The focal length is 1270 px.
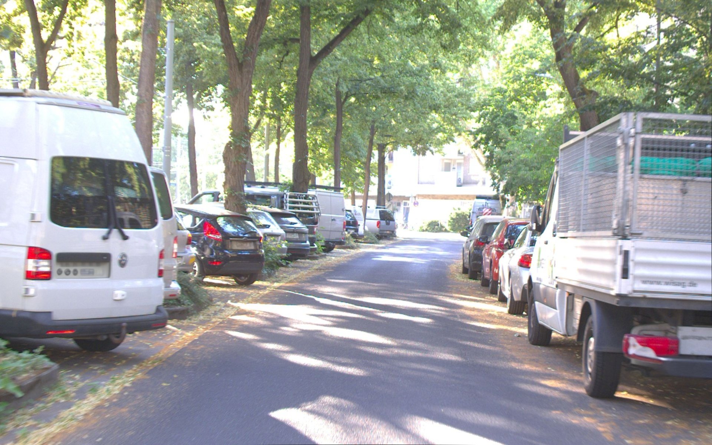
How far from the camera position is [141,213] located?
11965 mm

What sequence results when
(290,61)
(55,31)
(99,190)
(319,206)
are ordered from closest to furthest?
(99,190), (55,31), (319,206), (290,61)

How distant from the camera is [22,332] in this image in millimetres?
11118

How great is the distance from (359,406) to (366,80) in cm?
4218

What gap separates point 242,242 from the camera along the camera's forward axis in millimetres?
23424

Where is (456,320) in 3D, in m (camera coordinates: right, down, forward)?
(1.45, 1.44, 17.91)

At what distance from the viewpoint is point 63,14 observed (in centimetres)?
3066

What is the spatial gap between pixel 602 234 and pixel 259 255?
13.9 meters

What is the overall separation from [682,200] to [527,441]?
161 inches

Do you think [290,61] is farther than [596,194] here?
Yes

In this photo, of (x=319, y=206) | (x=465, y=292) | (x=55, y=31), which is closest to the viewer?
(x=465, y=292)

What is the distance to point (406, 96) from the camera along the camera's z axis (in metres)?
50.8

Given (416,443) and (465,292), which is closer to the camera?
(416,443)

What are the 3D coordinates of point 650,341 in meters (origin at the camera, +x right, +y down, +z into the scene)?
(2.17, 0.89, 9.26)

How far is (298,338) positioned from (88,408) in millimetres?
5689

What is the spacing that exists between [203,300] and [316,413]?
8.29 m

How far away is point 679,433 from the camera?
30.0ft

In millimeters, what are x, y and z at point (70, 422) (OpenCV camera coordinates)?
(-1948, 1397, 8732)

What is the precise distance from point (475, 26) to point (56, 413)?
3356 cm

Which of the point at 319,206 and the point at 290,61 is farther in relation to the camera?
the point at 290,61

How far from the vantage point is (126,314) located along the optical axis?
1171cm

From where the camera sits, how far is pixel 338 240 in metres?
42.0

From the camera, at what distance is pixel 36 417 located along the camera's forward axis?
8.93 metres
